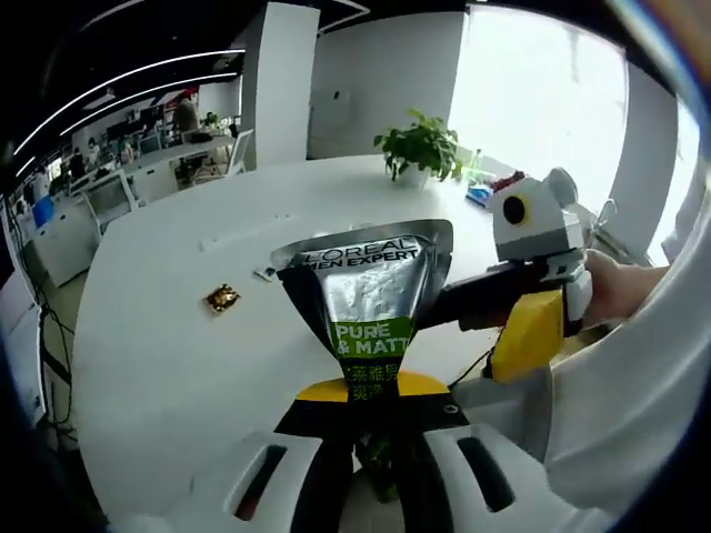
Is the white table @ [167, 333] more in the foreground than the point at [310, 150]? Return a boolean. true
Is the potted plant @ [420, 144] more in the foreground than the point at [551, 195]? Return a boolean. false
Is the point at [300, 188] more in the foreground than the point at [334, 295]? Return a boolean. false
Is the point at [384, 333] more in the foreground than the point at [272, 343]? Return a boolean. true
Say how far the potted plant @ [420, 144] is from the white table @ [167, 333]. (Unit: cm) Number only. 100.7
Find the depth of the point at [280, 127]. (Unit: cm) Number only. 241.2
How far is the point at [300, 188] from the point at [384, 333] in cm? Number only. 86.4
Calculate the distance from the point at [334, 295] to the point at [310, 150]. (Unit: cm) Number only. 406.7
